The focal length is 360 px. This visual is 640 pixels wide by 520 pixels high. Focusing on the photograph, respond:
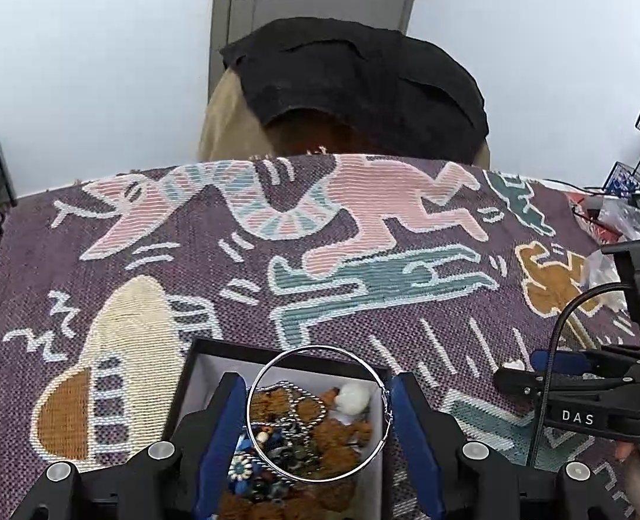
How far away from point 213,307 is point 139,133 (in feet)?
4.80

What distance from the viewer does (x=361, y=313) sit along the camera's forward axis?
0.28 metres

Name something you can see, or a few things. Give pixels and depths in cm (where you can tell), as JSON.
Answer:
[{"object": "purple woven cloth", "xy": [253, 255], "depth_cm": 30.6}, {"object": "black box", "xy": [196, 383], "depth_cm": 17.3}, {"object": "large thin silver hoop", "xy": [257, 386]}]

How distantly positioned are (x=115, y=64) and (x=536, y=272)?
1.54m

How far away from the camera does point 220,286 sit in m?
0.28

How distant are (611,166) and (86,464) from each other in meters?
1.14

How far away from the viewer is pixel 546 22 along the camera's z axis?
30.71 inches

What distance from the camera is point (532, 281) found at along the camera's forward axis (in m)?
0.34

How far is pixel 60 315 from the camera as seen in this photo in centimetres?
22.4

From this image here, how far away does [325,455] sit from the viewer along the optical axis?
0.16 m

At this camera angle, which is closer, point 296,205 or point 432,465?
point 432,465

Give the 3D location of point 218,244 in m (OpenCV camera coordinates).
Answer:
(-0.089, -0.014, 0.311)

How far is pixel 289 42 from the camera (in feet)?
1.66

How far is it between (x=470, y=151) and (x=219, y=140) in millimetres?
419

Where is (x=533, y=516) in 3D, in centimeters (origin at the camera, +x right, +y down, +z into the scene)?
(5.2, 6.0, 5.9)

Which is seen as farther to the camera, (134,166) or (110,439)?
(134,166)

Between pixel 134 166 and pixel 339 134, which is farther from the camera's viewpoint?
pixel 134 166

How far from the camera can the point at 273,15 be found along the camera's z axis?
1.24 m
